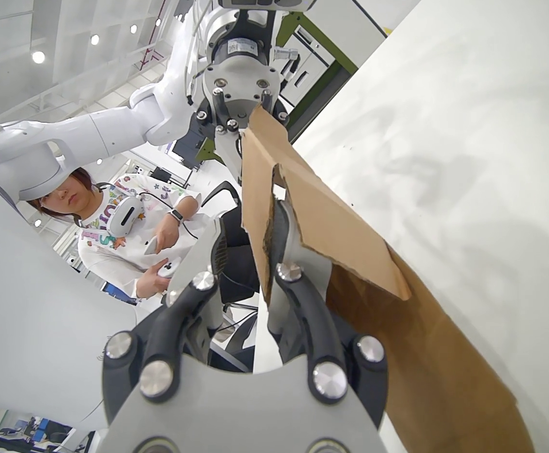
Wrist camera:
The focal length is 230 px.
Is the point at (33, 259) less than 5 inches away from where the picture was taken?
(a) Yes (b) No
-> (b)
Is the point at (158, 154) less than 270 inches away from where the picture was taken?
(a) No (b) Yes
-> (b)
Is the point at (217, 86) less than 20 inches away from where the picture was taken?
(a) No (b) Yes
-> (b)
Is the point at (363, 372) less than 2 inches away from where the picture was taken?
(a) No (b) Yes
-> (a)
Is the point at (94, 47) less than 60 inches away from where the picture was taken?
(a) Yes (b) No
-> (b)
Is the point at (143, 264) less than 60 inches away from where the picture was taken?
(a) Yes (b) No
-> (a)
